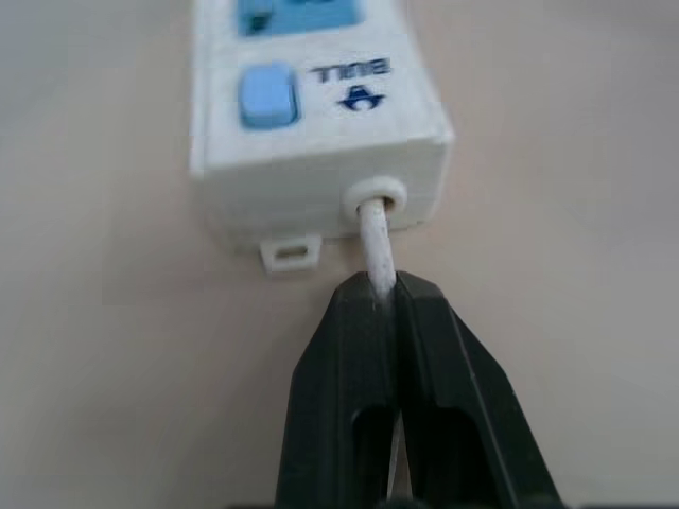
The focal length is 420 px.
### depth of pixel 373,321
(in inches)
3 inches

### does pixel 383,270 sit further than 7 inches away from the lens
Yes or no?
no

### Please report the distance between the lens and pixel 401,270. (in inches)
4 inches

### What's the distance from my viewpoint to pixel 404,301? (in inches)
3 inches

